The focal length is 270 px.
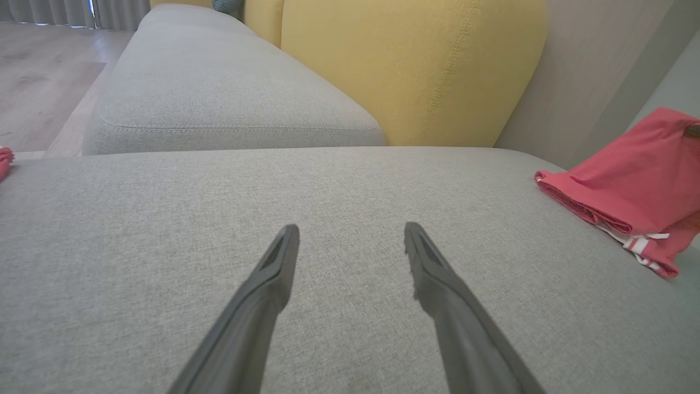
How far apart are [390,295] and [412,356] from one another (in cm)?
3.8

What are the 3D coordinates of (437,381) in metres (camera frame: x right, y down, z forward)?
(0.046, 0.090, 0.136)

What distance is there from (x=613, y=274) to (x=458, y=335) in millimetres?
298

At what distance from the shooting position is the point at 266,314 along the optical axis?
0.073 meters

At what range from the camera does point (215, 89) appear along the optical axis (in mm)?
486

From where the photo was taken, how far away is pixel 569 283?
0.219 meters

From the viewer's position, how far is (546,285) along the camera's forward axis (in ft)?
0.689

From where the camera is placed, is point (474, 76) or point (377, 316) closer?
point (377, 316)

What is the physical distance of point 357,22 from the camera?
0.733 meters

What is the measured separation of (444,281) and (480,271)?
0.154 m

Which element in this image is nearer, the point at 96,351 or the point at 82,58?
the point at 96,351

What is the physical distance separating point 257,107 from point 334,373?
18.61 inches

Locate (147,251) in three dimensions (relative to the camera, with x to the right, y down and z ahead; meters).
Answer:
(-0.124, 0.026, 0.161)

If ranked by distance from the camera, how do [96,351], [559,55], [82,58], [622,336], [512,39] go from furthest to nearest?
[82,58] > [559,55] > [512,39] > [622,336] > [96,351]

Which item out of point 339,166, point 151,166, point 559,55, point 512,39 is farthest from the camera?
point 559,55

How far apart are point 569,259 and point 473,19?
1.530 ft

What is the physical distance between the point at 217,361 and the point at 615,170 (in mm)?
449

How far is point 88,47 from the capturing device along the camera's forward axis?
1.820m

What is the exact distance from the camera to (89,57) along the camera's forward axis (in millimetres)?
1638

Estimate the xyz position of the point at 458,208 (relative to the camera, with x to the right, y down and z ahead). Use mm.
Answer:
(110, 0, 271)

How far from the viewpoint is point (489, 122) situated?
64.9cm

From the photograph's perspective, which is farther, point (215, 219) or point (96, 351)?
point (215, 219)

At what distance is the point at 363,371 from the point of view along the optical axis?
0.433ft
